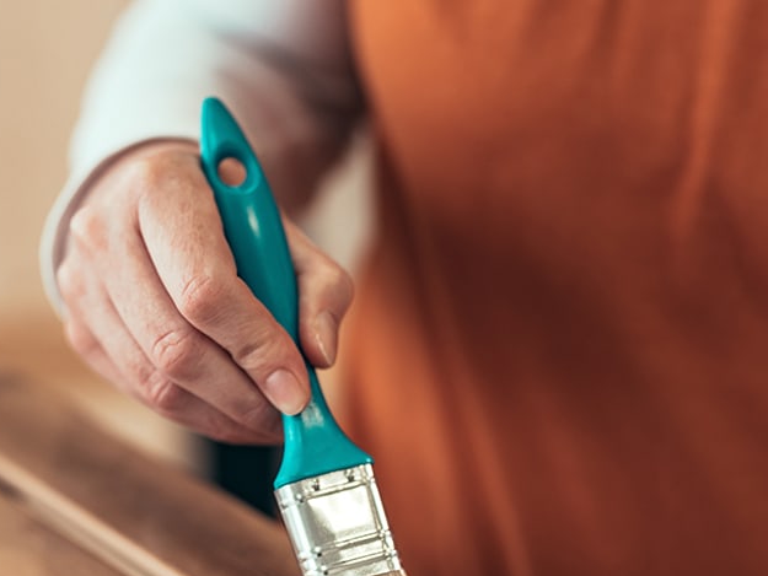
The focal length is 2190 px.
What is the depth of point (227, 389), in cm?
73.1
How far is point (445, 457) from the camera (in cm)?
96.4
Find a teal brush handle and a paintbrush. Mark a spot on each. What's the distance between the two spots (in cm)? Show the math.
Teal brush handle: pixel (272, 290), depth ≈ 73.0 cm
Paintbrush: pixel (329, 467), depth ≈ 71.2 cm
Gap in the image plane ≈ 6.1 cm
Depth gap = 73.0 - 71.2 = 1.8 cm
Total distance = √(gap in the image plane² + depth gap²) = √(6.1² + 1.8²) = 6.4 cm
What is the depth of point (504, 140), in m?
0.885
